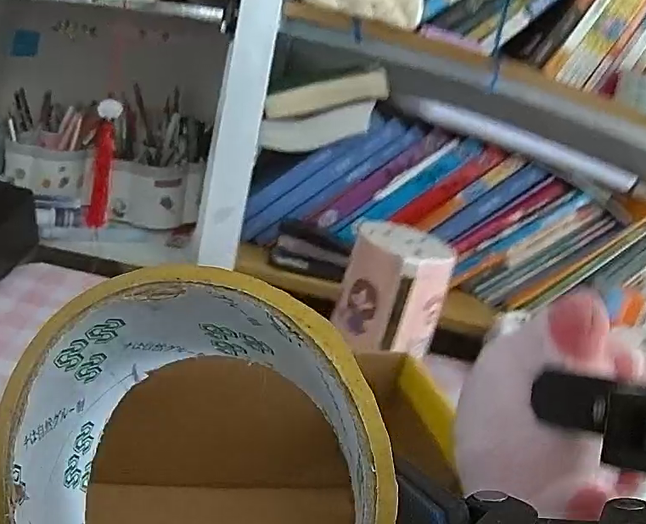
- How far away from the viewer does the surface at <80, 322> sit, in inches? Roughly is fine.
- Approx. 4 inches.
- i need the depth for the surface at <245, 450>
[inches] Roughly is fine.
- Approx. 16 inches.
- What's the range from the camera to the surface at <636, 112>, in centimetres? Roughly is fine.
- Approx. 64 centimetres.
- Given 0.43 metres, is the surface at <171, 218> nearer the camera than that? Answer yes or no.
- No.
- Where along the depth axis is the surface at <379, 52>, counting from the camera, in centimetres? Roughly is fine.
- Approx. 72 centimetres.
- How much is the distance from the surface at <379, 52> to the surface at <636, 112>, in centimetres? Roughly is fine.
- Approx. 31 centimetres.
